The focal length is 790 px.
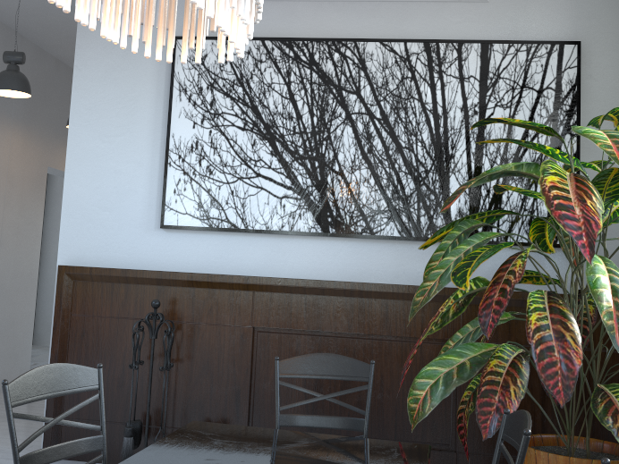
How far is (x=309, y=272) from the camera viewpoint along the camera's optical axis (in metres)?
5.03

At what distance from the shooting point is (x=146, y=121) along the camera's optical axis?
517 centimetres

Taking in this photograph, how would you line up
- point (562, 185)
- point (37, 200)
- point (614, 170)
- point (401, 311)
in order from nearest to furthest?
1. point (562, 185)
2. point (614, 170)
3. point (401, 311)
4. point (37, 200)

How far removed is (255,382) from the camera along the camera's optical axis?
16.5ft

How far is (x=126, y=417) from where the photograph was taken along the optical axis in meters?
5.05

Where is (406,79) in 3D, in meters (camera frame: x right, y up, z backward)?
(0.61, 0.97, -5.00)

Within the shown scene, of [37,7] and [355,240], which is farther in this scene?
[37,7]

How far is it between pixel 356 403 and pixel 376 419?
5.9 inches

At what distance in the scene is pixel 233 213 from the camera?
5.05m

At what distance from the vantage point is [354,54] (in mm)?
5036

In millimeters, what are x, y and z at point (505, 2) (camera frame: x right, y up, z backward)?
(1245, 1458, -5000)

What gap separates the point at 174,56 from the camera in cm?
514

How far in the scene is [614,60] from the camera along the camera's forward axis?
16.2 ft

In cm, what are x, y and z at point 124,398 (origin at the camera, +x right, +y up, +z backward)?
(-117, -105, -506)

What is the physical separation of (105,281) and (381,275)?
1763 mm

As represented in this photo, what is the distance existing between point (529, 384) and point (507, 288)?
1656 millimetres

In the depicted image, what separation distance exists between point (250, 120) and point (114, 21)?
3.69m

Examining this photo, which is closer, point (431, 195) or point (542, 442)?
point (542, 442)

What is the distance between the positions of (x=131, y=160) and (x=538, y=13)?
9.10ft

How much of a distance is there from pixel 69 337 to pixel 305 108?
212 cm

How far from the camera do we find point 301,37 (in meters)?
5.07

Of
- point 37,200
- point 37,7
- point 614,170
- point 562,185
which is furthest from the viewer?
point 37,200

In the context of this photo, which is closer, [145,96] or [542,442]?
[542,442]
